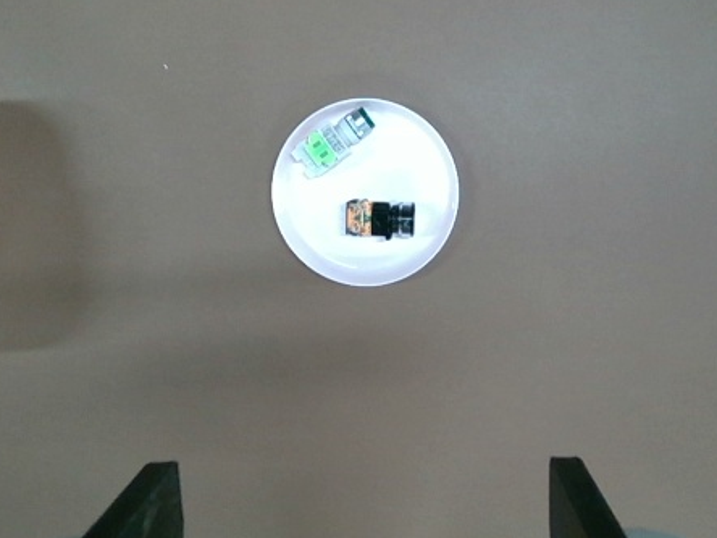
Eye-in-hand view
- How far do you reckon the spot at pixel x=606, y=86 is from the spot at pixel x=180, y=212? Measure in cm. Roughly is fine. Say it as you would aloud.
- forty-five centimetres
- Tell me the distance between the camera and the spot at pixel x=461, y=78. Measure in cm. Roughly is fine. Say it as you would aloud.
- sixty centimetres
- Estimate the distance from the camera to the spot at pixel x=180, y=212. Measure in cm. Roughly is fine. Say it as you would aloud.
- sixty-five centimetres
